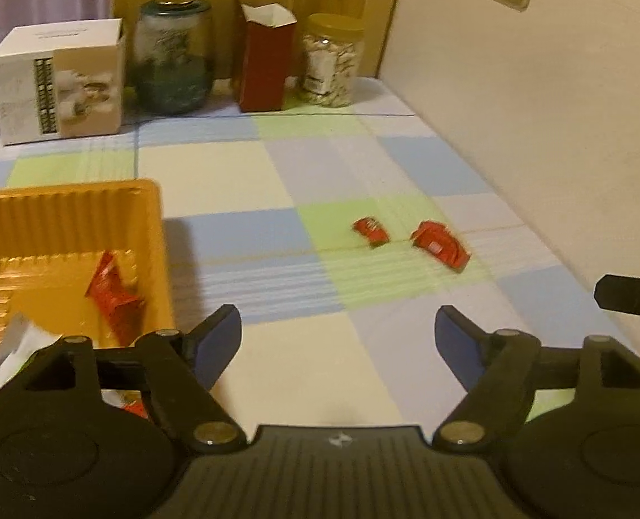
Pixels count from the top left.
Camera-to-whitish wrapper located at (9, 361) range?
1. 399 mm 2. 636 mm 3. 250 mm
3. 250 mm
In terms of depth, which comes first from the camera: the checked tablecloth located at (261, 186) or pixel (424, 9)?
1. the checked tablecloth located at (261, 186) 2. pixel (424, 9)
1. the checked tablecloth located at (261, 186)
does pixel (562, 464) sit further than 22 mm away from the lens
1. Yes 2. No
1. Yes
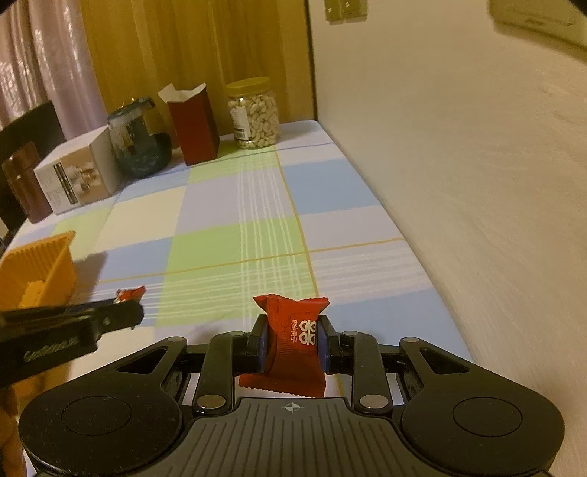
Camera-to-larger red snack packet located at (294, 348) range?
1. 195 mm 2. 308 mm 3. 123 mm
3. 123 mm
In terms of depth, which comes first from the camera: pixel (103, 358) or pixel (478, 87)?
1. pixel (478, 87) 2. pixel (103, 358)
1. pixel (478, 87)
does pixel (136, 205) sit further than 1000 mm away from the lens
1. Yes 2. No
2. No
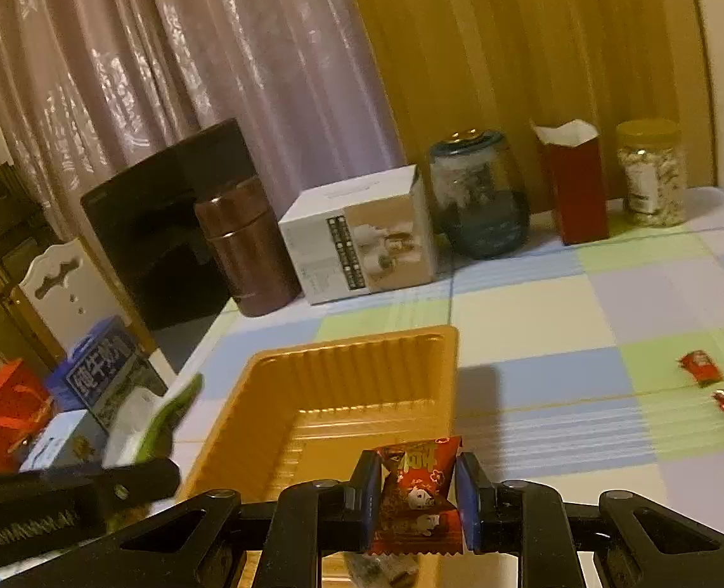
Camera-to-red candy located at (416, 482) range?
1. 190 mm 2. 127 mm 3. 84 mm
2. 127 mm
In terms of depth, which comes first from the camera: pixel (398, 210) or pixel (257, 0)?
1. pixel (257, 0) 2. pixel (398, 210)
2. pixel (398, 210)
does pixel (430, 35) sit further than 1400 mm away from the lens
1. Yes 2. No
2. No
